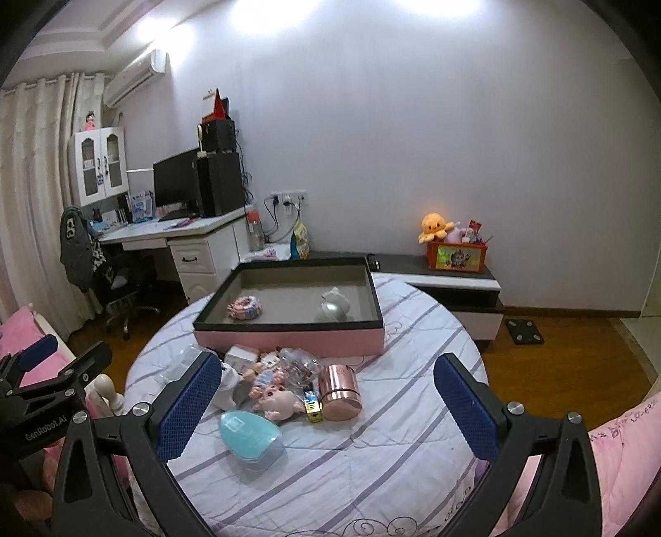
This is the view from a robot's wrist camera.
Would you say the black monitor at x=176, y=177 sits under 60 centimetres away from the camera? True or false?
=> False.
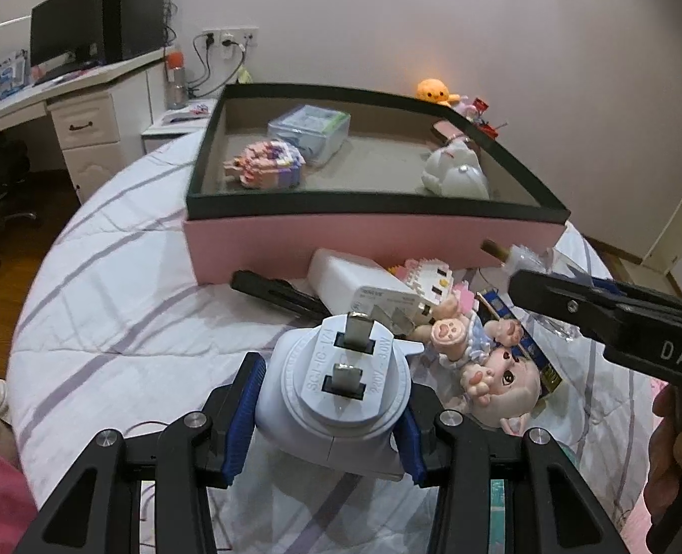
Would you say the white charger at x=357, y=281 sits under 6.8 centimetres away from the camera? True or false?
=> False.
